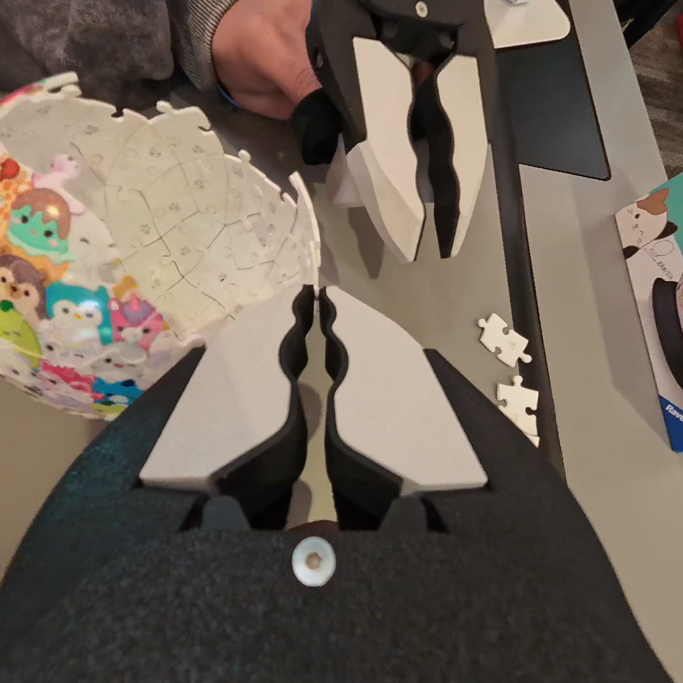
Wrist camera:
The scene depth at the point at (604, 58) is 14.6 in.
Judging by eye, the point at (520, 256) is 10.9 in from the camera.
Checking the point at (259, 405) against the point at (69, 44), the one with less depth is the point at (259, 405).
From the lens, the point at (148, 309) is about 3.4 in away.
In this image, the depth of the point at (203, 410) is roughly 3.0 in.
The z-distance from the camera to the point at (115, 78) is 7.9 in.
The segment joining the point at (148, 309) and the point at (115, 78) has a length of 8.6 in.
